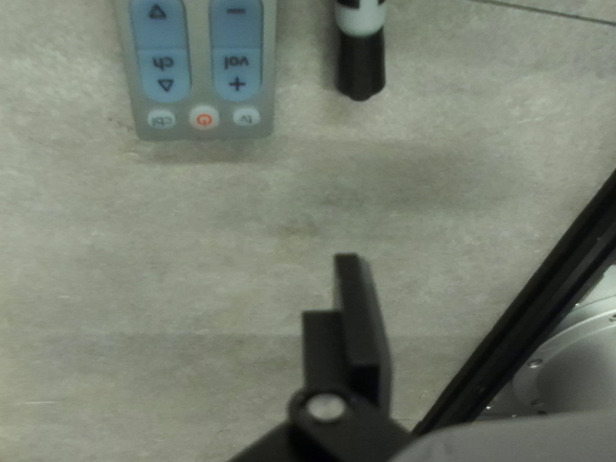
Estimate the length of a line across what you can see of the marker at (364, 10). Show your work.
Real size ≈ 1.6 cm
Edges: (334, 10), (385, 10)
Apparent size = 385 - 334 = 51 px
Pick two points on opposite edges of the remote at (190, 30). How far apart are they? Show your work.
Real size ≈ 4.6 cm
Edges: (119, 30), (274, 30)
Apparent size = 274 - 119 = 155 px
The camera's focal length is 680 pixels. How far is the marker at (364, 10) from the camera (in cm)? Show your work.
Depth = focal length × real size / apparent size = 680 × 1.6 / 51 = 21.3 cm
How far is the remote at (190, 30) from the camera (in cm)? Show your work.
Depth = focal length × real size / apparent size = 680 × 4.6 / 155 = 20.2 cm
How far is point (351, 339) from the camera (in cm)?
11.6
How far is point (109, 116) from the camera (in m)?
0.247
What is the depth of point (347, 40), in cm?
22.0
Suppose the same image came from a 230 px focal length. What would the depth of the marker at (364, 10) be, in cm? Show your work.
Depth = focal length × real size / apparent size = 230 × 1.6 / 51 = 7.2 cm
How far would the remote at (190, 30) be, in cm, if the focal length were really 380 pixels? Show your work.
Depth = focal length × real size / apparent size = 380 × 4.6 / 155 = 11.3 cm
